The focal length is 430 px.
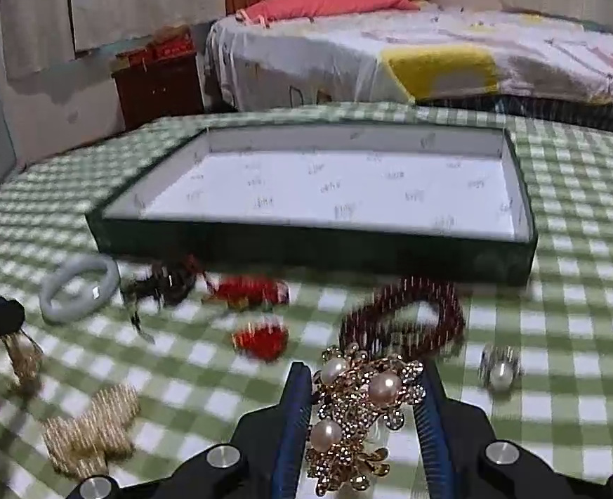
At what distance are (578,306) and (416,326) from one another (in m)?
0.10

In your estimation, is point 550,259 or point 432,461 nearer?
point 432,461

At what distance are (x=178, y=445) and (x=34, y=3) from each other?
8.641ft

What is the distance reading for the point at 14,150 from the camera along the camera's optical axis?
2.16 metres

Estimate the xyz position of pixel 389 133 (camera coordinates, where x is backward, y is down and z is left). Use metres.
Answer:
(-0.414, -0.117, -0.081)

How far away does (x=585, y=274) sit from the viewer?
0.23 metres

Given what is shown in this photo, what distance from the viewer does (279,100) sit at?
114.5cm

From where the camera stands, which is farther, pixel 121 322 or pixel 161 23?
pixel 161 23

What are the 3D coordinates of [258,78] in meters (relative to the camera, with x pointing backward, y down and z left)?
(-1.333, -0.559, 0.169)

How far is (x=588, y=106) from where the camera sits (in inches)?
29.26

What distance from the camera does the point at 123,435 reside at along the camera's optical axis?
0.582 feet

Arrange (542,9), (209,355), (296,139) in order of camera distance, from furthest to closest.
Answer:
(542,9) → (296,139) → (209,355)

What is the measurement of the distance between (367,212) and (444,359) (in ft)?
0.50

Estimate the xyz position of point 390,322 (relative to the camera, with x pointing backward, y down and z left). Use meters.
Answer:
(-0.225, 0.039, -0.044)

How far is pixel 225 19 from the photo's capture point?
2175 mm

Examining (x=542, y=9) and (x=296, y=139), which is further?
(x=542, y=9)

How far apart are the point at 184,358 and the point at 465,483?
18.5cm

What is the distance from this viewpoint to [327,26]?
1.24 m

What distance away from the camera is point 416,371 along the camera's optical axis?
120mm

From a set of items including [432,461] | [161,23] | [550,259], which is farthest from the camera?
[161,23]

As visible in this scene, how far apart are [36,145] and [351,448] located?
9.284 feet

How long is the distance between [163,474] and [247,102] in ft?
5.14

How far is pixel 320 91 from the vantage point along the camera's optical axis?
2.772ft
